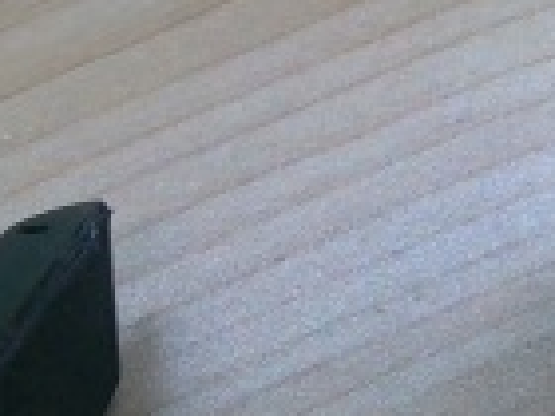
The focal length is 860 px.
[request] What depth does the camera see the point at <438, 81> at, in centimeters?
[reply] Estimated at 12.8 cm.
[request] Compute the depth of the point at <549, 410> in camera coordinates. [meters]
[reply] Approximately 0.103 m.
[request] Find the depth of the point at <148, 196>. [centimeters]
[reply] The depth is 11.9 cm.
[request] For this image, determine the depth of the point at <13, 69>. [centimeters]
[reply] I'd estimate 13.0 cm.
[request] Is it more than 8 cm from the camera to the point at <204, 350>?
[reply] yep
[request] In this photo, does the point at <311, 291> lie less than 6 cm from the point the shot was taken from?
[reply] nope
